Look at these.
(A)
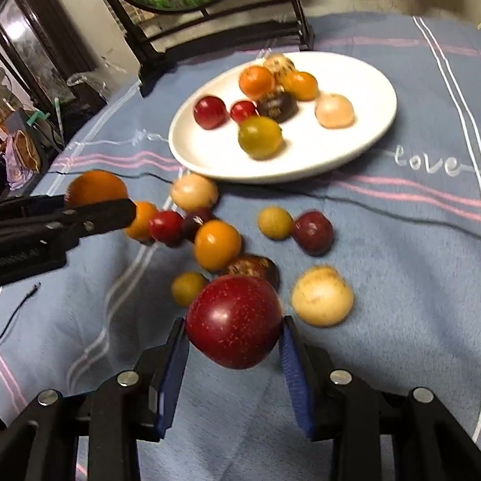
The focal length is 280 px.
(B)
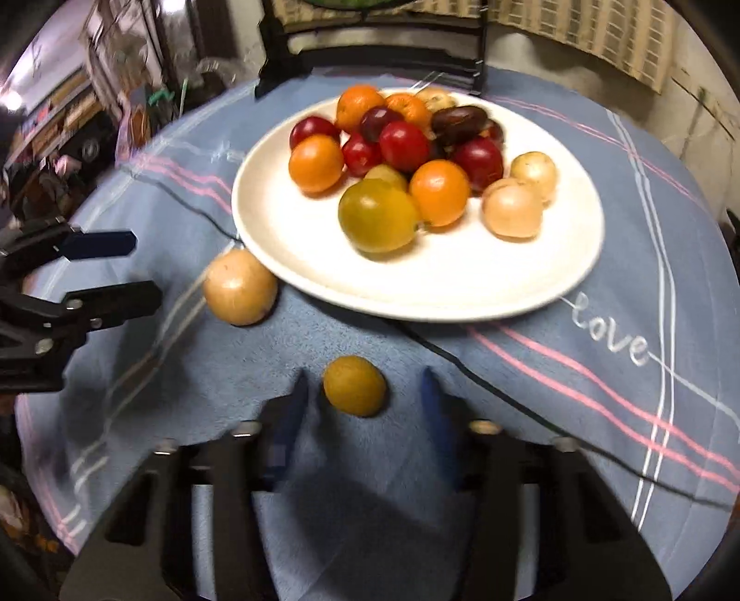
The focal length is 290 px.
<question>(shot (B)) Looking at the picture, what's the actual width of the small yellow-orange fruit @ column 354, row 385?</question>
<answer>It measures about 2.8 cm.</answer>
